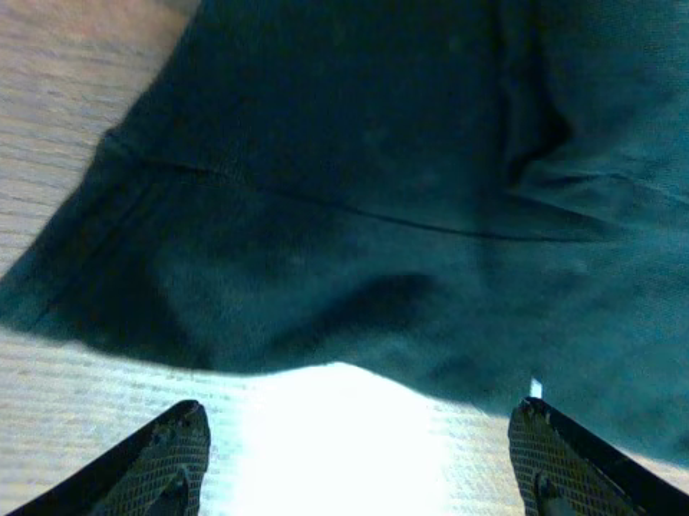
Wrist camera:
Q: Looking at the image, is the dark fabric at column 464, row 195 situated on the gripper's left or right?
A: Right.
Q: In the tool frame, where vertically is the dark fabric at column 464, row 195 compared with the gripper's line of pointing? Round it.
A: 0.03 metres up.
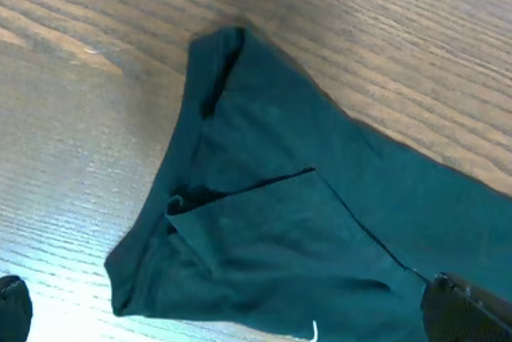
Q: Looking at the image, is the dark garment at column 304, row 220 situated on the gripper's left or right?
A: Right.
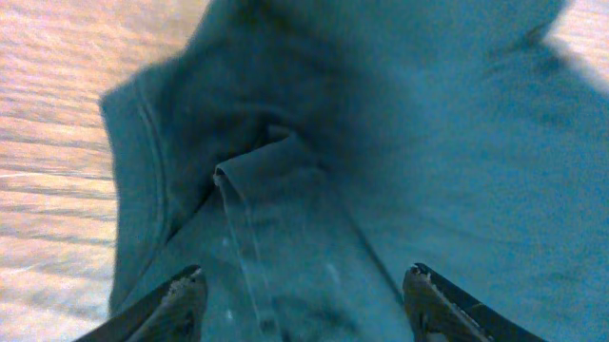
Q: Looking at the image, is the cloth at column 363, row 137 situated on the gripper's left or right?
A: Right.
